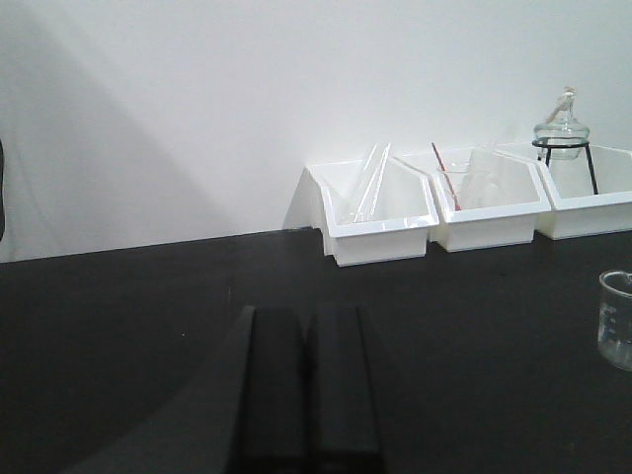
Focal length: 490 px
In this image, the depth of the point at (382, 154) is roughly 34.5 inches.
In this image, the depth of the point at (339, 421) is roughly 3.0 inches.
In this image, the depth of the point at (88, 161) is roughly 32.1 inches.
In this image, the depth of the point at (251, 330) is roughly 4.0 inches.
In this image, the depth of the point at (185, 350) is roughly 20.4 inches.
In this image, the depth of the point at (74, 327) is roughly 23.2 inches.
